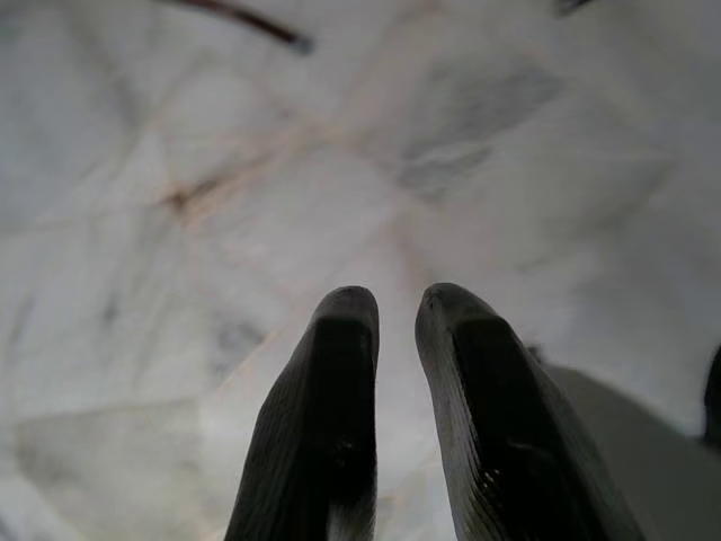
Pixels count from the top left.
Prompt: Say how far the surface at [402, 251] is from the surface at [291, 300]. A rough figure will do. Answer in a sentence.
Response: My estimate is 189mm.

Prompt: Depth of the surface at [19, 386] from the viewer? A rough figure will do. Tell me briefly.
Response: Somewhere near 820mm.

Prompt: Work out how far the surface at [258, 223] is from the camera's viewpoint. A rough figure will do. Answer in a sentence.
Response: The depth is 751mm.

